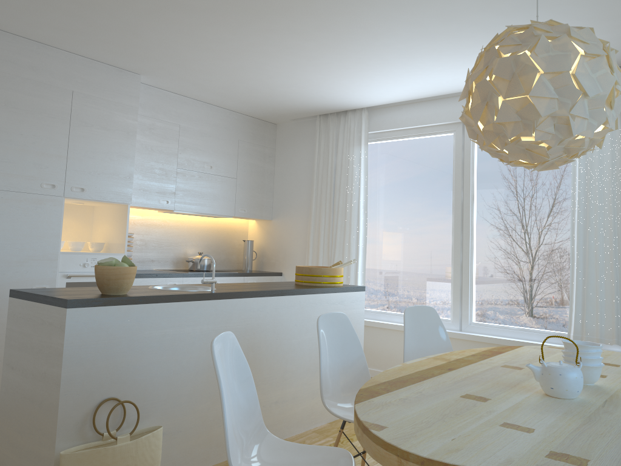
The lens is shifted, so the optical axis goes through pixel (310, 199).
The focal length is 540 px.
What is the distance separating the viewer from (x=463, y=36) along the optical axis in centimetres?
366

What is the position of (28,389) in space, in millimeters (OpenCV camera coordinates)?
(-1325, 892, 2518)

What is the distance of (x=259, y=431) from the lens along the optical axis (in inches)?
80.3

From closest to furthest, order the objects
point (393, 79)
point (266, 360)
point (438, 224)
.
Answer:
point (266, 360)
point (393, 79)
point (438, 224)

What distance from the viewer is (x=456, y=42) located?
148 inches

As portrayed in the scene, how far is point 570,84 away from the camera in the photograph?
1.99 meters

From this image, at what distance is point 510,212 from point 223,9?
9.66 ft

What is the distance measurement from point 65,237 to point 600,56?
14.4 feet

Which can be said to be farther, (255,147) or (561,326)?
(255,147)

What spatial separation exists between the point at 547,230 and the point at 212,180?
128 inches

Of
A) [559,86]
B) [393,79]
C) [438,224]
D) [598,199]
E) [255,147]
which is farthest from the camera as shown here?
[255,147]

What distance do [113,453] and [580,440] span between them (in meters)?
1.90

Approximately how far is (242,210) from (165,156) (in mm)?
1167

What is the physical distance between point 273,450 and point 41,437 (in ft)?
3.75

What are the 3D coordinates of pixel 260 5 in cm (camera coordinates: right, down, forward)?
(-31, -120, 331)

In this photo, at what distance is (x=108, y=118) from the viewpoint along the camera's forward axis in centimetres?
451

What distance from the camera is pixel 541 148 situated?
82.5 inches

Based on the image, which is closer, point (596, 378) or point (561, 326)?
point (596, 378)

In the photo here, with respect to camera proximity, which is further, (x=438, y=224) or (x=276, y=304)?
(x=438, y=224)

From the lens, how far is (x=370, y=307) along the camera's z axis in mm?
5477

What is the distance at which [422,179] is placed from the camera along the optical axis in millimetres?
5251

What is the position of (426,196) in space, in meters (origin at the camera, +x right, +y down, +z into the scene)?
(1.12, -0.02, 5.21)

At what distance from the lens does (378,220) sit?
5522mm
